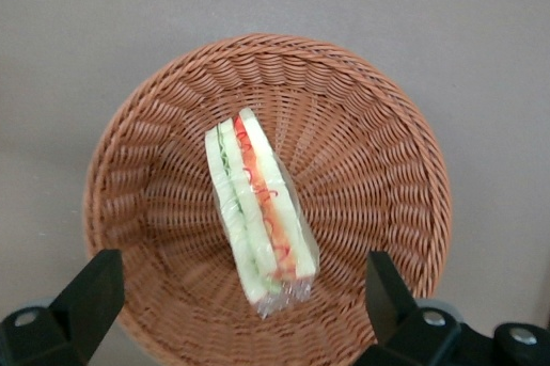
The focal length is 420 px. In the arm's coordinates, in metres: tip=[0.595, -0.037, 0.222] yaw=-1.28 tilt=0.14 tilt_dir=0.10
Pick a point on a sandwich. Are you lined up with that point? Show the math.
Sandwich: pixel (260, 204)
Where the gripper would land: (255, 197)
Gap right in the image ≈ 0.003 m
Gap up in the image ≈ -0.005 m
Image right, in the arm's axes = (cos(yaw), sin(yaw)) = (cos(-1.28), sin(-1.28)) = (0.287, -0.958)
Image up, in the arm's axes = (-sin(yaw), cos(yaw)) = (0.958, 0.287)
Move = gap right · image right + gap up · image up = 0.003 · (0.287, -0.958) + (-0.005) · (0.958, 0.287) = (-0.004, -0.004) m
Goal = tip + move = (0.595, -0.037) + (-0.004, -0.004) = (0.591, -0.041) m
Length of the move = √((-0.004)² + (-0.004)²) = 0.006 m
Lined up (within 0.02 m)? 0.006 < 0.02, so yes
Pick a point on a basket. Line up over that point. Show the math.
Basket: pixel (383, 162)
Where the gripper would land: (255, 197)
Gap right in the image ≈ 0.112 m
Gap up in the image ≈ 0.012 m
Image right, in the arm's axes = (cos(yaw), sin(yaw)) = (cos(-1.28), sin(-1.28)) = (0.287, -0.958)
Image up, in the arm's axes = (-sin(yaw), cos(yaw)) = (0.958, 0.287)
Move = gap right · image right + gap up · image up = 0.112 · (0.287, -0.958) + 0.012 · (0.958, 0.287) = (0.044, -0.104) m
Goal = tip + move = (0.595, -0.037) + (0.044, -0.104) = (0.639, -0.141) m
Length of the move = √(0.044² + (-0.104)²) = 0.113 m
Lined up before moving (within 0.02 m)? 0.113 ≥ 0.02, so no
